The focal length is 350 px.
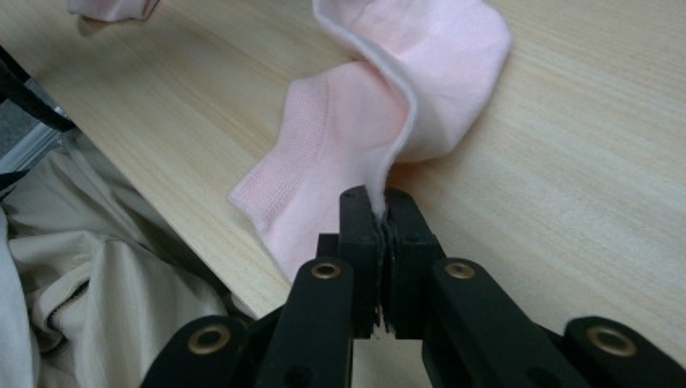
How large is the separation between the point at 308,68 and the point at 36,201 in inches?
8.50

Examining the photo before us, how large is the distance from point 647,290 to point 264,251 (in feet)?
0.385

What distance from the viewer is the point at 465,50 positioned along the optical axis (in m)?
0.121

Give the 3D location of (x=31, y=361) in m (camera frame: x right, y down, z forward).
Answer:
(-0.152, 0.082, 0.171)

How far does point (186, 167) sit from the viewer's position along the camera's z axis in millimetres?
151

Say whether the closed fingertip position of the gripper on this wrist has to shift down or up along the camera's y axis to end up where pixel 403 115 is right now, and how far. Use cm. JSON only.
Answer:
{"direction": "up", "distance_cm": 3.1}

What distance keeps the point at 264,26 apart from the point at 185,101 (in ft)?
0.173

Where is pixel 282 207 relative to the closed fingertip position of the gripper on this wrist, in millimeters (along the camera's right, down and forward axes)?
(-29, -2, 7)

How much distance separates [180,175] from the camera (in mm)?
150

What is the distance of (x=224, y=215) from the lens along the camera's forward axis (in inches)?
5.45

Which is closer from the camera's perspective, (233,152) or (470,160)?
(470,160)

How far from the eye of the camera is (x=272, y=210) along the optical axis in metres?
0.125

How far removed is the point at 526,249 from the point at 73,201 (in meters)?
0.262

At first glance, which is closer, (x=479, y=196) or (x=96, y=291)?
(x=479, y=196)

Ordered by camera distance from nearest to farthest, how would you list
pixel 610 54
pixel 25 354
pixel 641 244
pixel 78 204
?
pixel 641 244 < pixel 610 54 < pixel 25 354 < pixel 78 204

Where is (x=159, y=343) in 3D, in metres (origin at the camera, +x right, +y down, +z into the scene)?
(-0.089, 0.073, 0.171)

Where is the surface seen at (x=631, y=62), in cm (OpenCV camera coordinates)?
(10.3, -4.7, 12.4)

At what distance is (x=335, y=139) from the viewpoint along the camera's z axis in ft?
0.433

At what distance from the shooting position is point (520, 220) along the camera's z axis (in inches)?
4.47

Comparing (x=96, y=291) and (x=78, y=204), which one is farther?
(x=78, y=204)

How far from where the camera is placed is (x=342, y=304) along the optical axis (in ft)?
0.197

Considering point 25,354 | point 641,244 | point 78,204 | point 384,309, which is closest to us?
point 384,309

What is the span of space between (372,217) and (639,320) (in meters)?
0.082

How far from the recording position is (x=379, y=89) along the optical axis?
120 mm

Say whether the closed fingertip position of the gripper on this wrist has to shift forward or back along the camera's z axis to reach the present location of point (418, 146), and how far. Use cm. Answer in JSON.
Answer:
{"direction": "back", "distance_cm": 1.7}

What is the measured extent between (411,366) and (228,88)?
0.137 metres

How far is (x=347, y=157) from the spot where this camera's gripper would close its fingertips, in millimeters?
20
